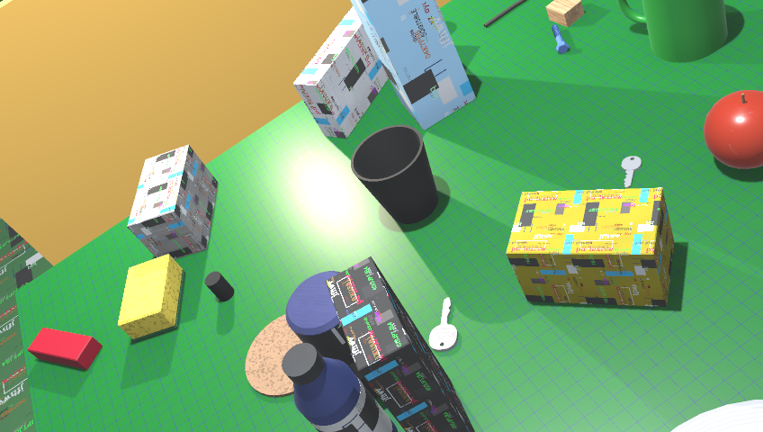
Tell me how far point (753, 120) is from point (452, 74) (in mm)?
348

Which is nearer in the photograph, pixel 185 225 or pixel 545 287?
pixel 545 287

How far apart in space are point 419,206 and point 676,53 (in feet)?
1.064

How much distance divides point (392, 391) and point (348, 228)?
369 millimetres

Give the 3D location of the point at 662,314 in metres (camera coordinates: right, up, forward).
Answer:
(0.241, -0.084, 0.690)

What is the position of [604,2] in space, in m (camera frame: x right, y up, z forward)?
(0.277, 0.265, 1.002)

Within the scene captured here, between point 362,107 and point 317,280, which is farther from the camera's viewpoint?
point 362,107

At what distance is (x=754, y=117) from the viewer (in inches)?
27.88

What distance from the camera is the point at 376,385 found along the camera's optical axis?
55.4 cm

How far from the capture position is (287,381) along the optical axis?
2.617 feet

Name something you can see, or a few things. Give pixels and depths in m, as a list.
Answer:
- key [631, 168]: 0.806 m
- box [342, 78]: 0.999 m

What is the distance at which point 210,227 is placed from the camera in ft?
3.325

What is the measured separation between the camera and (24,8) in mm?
1108

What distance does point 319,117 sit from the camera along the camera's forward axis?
101.5cm

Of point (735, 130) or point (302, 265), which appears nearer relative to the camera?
point (735, 130)

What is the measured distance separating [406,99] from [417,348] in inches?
17.80

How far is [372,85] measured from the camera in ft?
3.441

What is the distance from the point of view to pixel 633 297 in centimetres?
69.6
